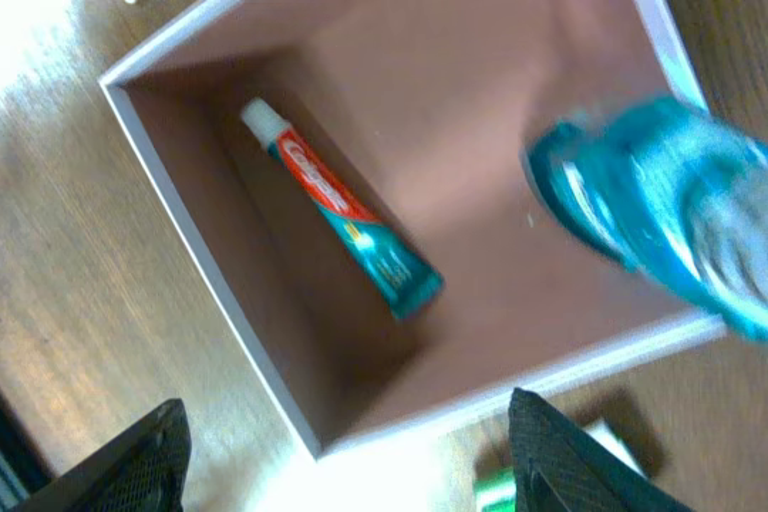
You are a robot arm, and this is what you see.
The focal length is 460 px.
Q1. Judged from the camera's view, is the sentence 'the toothpaste tube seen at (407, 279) is not on the gripper's right' false or true?
1. false
2. true
A1. 1

Q2. Would choosing the toothpaste tube be an error if the request was for whichever of the toothpaste tube and the bottle seen at (656, 182) is further left in the image?
1. no
2. yes
A2. 1

Q3. Which side edge, right or left, would the bottle seen at (656, 182) leave the frame through if it took the shortest horizontal path out?
1. right
2. left
A3. 1

Q4. Sorting by position in the frame with the lowest in the image listed first, which of the toothpaste tube or the bottle seen at (656, 182) comes first?
1. the toothpaste tube
2. the bottle
A4. 1

Q5. If you read the image row by row starting at the bottom edge, which of the bottle seen at (656, 182) or the toothpaste tube comes up first?
1. the bottle
2. the toothpaste tube
A5. 2

Q6. If the bottle seen at (656, 182) and the toothpaste tube swapped places, would the bottle seen at (656, 182) end up closer to the camera than it is now?
1. yes
2. no
A6. 2

